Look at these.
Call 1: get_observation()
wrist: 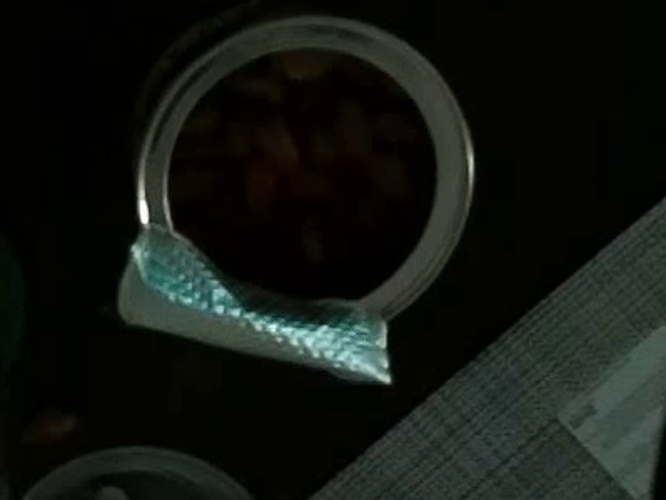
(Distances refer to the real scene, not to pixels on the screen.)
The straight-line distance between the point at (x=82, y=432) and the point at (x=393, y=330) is 10.3cm.
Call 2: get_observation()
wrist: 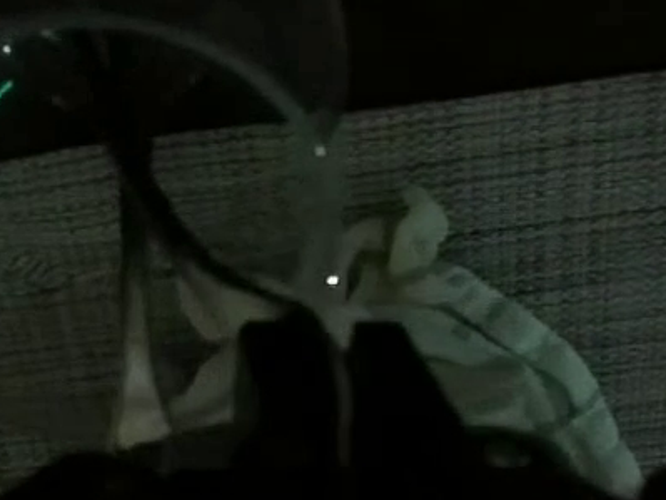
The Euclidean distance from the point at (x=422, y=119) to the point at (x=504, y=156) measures 2.2cm.
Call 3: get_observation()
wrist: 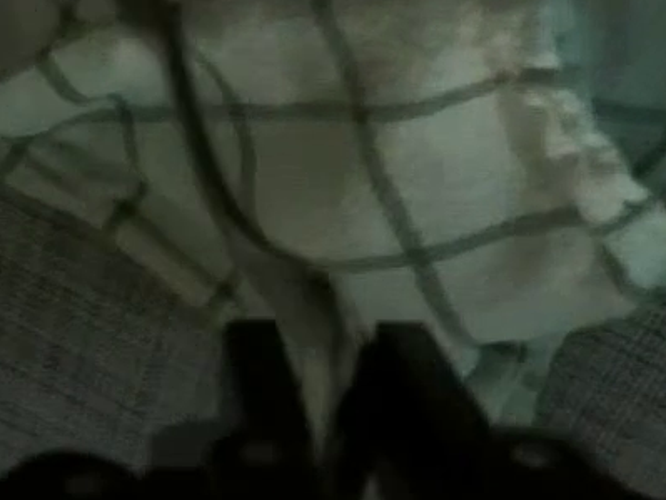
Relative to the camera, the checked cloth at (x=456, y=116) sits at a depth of 24.0cm.
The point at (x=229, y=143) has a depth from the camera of 27.9cm.
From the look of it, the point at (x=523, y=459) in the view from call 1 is 41.8cm from the camera.
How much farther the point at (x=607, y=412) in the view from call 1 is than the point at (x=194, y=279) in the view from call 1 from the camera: 11.7cm.
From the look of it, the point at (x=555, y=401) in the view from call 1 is 41.5cm from the camera.
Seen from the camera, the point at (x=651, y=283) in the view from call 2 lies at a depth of 32.0cm.
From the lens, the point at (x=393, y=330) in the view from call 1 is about 39.5cm away.
